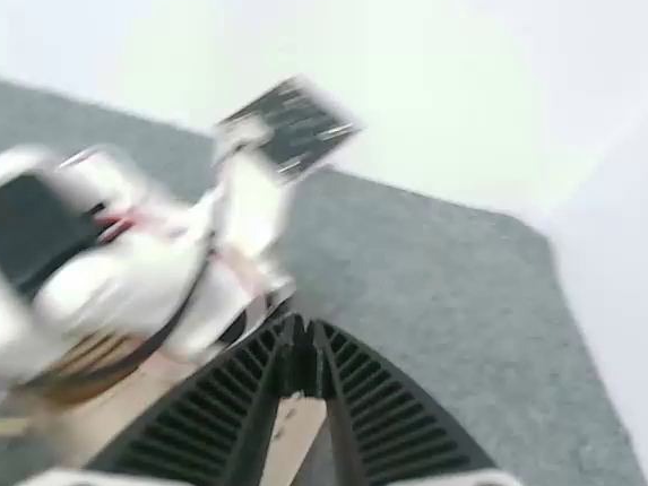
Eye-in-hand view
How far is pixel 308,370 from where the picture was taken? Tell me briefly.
12.1 cm or so.
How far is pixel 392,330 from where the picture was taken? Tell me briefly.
49.9 cm or so.
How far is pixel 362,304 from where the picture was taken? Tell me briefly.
50.7 cm or so.
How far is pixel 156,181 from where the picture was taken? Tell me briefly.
51.7 cm or so.
